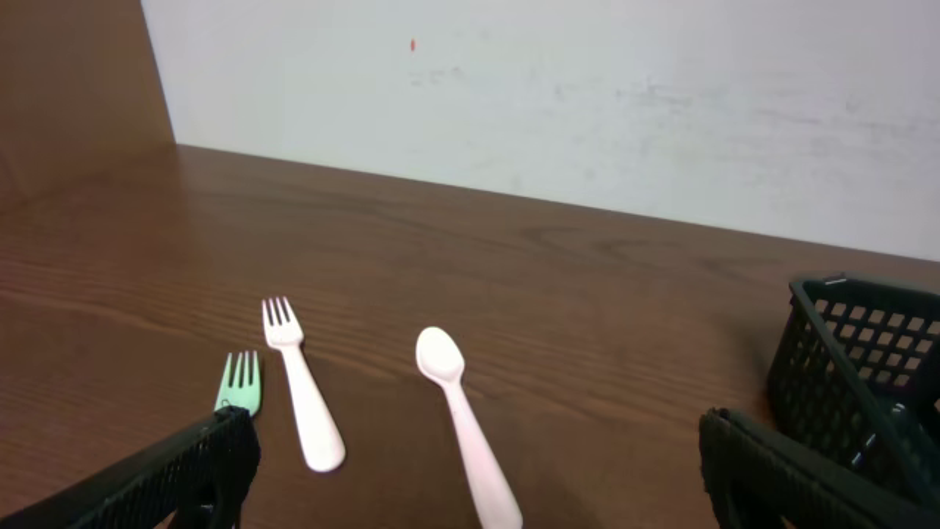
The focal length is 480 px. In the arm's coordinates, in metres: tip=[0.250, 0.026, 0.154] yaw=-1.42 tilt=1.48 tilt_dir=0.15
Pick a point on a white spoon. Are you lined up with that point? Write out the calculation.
White spoon: at (438, 353)
Where the gripper would land if lowered straight down: below the image
Error right in the image ≈ -0.010 m
Error up in the image ≈ 0.198 m
Image right, in the arm's axes = (cos(yaw), sin(yaw)) = (cos(-1.42), sin(-1.42)) = (0.150, -0.989)
Image up, in the arm's axes = (-sin(yaw), cos(yaw)) = (0.989, 0.150)
Move = error right * image right + error up * image up = -0.010 * (0.150, -0.989) + 0.198 * (0.989, 0.150) = (0.194, 0.040) m
Target = tip + move = (0.250, 0.026) + (0.194, 0.040) = (0.444, 0.066) m
Length of the move = sqrt(0.194^2 + 0.040^2) = 0.198 m
Lined up (within 0.02 m)? 0.198 >= 0.02, so no
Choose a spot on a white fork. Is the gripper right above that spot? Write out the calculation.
White fork: at (320, 441)
Where the gripper would land if lowered straight down: below the image
Error right in the image ≈ -0.073 m
Error up in the image ≈ 0.119 m
Image right, in the arm's axes = (cos(yaw), sin(yaw)) = (cos(-1.42), sin(-1.42)) = (0.150, -0.989)
Image up, in the arm's axes = (-sin(yaw), cos(yaw)) = (0.989, 0.150)
Move = error right * image right + error up * image up = -0.073 * (0.150, -0.989) + 0.119 * (0.989, 0.150) = (0.107, 0.090) m
Target = tip + move = (0.250, 0.026) + (0.107, 0.090) = (0.357, 0.116) m
Length of the move = sqrt(0.107^2 + 0.090^2) = 0.140 m
Lined up (within 0.02 m)? 0.140 >= 0.02, so no
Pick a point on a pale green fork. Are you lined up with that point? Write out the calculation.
Pale green fork: at (240, 390)
Where the gripper would land if lowered straight down: below the image
Error right in the image ≈ -0.134 m
Error up in the image ≈ 0.154 m
Image right, in the arm's axes = (cos(yaw), sin(yaw)) = (cos(-1.42), sin(-1.42)) = (0.150, -0.989)
Image up, in the arm's axes = (-sin(yaw), cos(yaw)) = (0.989, 0.150)
Move = error right * image right + error up * image up = -0.134 * (0.150, -0.989) + 0.154 * (0.989, 0.150) = (0.132, 0.156) m
Target = tip + move = (0.250, 0.026) + (0.132, 0.156) = (0.382, 0.182) m
Length of the move = sqrt(0.132^2 + 0.156^2) = 0.204 m
Lined up (within 0.02 m)? 0.204 >= 0.02, so no
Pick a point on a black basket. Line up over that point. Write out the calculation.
Black basket: at (854, 381)
Where the gripper would land if lowered straight down: below the image
Error right in the image ≈ 0.198 m
Error up in the image ≈ 0.109 m
Image right, in the arm's axes = (cos(yaw), sin(yaw)) = (cos(-1.42), sin(-1.42)) = (0.150, -0.989)
Image up, in the arm's axes = (-sin(yaw), cos(yaw)) = (0.989, 0.150)
Move = error right * image right + error up * image up = 0.198 * (0.150, -0.989) + 0.109 * (0.989, 0.150) = (0.138, -0.179) m
Target = tip + move = (0.250, 0.026) + (0.138, -0.179) = (0.388, -0.153) m
Length of the move = sqrt(0.138^2 + (-0.179)^2) = 0.226 m
Lined up to begin with (within 0.02 m)? 0.226 >= 0.02, so no
